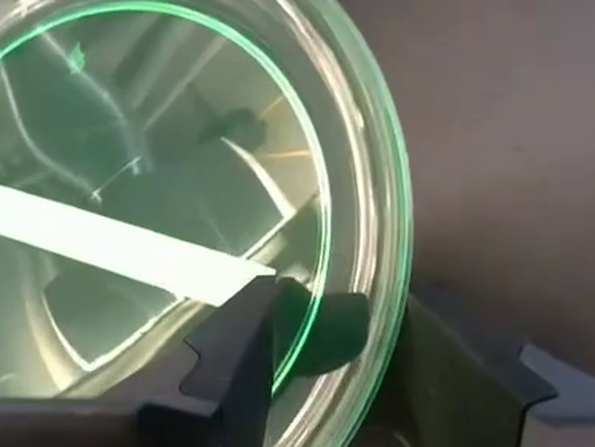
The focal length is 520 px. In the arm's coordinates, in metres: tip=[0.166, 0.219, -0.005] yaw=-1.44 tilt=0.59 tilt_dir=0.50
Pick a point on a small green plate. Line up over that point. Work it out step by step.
Small green plate: pixel (91, 167)
Going straight down, the gripper lands at: (334, 295)
Gap right in the image ≈ -0.063 m
Gap up in the image ≈ 0.033 m
Image right, in the arm's axes = (cos(yaw), sin(yaw)) = (cos(-1.44), sin(-1.44)) = (0.130, -0.991)
Image up, in the arm's axes = (-sin(yaw), cos(yaw)) = (0.991, 0.130)
Move = gap right × image right + gap up × image up = -0.063 × (0.130, -0.991) + 0.033 × (0.991, 0.130) = (0.025, 0.067) m
Target = tip + move = (0.166, 0.219) + (0.025, 0.067) = (0.191, 0.286) m
Distance to move = √(0.025² + 0.067²) = 0.072 m
Lined up before moving (within 0.02 m)? 0.072 ≥ 0.02, so no
